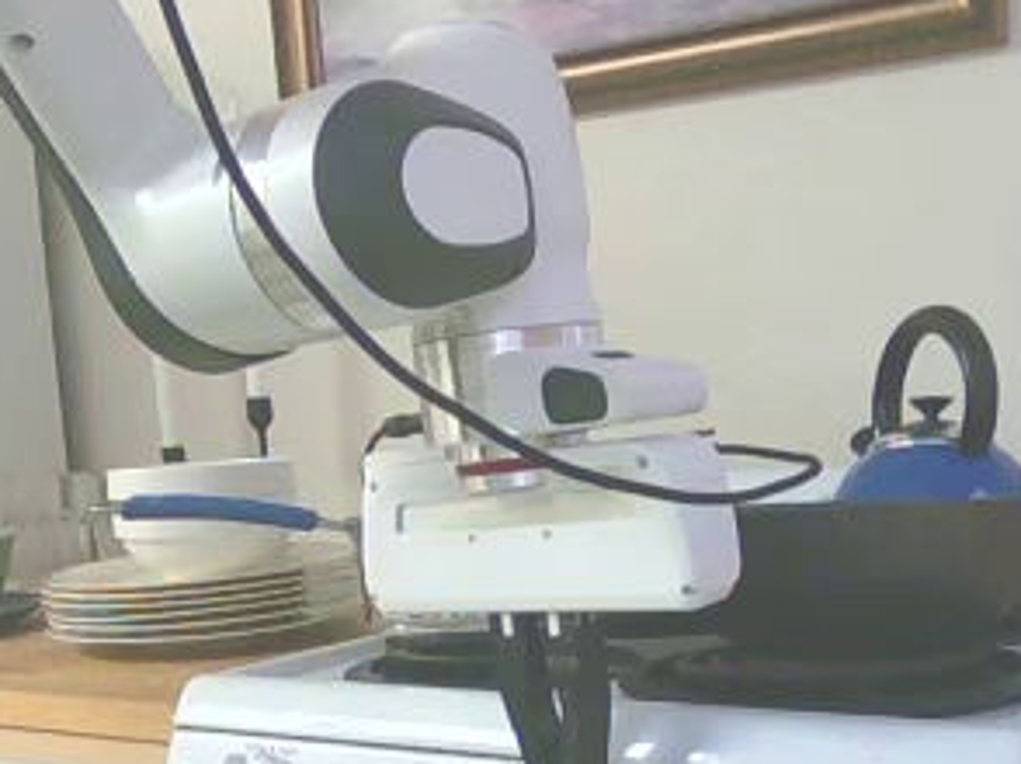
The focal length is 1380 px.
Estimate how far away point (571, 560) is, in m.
0.600
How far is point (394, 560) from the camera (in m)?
0.667
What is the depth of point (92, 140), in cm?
54.1
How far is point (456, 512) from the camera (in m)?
0.640
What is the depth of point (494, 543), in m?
0.625
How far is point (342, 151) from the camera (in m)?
0.492
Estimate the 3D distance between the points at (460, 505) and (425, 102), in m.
0.191
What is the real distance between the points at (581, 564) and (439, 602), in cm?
9.1
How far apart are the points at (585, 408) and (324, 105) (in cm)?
15.2
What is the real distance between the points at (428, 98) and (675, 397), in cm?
15.2
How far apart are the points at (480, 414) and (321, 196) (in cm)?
12.5
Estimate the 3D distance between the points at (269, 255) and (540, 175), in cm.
12.7
